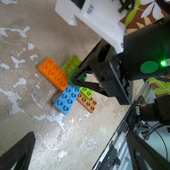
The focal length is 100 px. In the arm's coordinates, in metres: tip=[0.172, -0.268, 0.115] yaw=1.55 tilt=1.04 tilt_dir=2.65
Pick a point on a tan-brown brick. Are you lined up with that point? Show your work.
Tan-brown brick: pixel (88, 103)
Spot straight below the gripper: (46, 133)
Error right in the picture ≈ 0.089 m
Error up in the picture ≈ 0.058 m
Picture right, in the arm's axes = (cos(yaw), sin(yaw)) = (cos(1.55), sin(1.55)) = (0.021, 1.000)
Picture up, in the arm's axes = (-sin(yaw), cos(yaw)) = (-1.000, 0.021)
Move = error right * picture right + error up * picture up = 0.089 * (0.021, 1.000) + 0.058 * (-1.000, 0.021) = (-0.056, 0.090) m
New position = tip + move = (0.172, -0.268) + (-0.056, 0.090) = (0.116, -0.178) m
Distance to move = sqrt((-0.056)^2 + 0.090^2) = 0.106 m
Lined up (within 0.02 m)? 0.106 >= 0.02, so no
